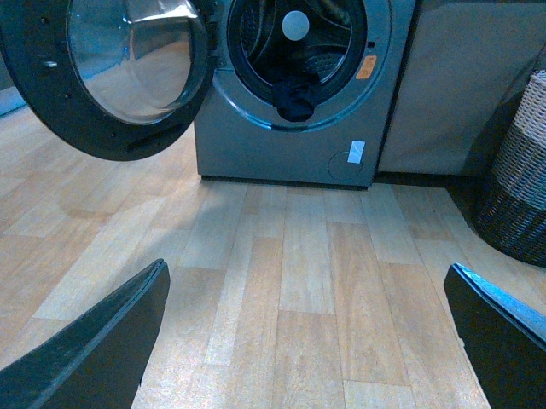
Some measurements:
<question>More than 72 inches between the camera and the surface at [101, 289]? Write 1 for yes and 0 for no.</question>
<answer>0</answer>
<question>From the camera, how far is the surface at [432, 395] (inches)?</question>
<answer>24.6 inches</answer>
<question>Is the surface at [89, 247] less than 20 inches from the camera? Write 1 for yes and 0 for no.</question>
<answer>0</answer>
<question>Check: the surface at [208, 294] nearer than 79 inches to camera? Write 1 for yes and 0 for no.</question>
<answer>1</answer>
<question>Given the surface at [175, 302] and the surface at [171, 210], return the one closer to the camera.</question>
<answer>the surface at [175, 302]</answer>
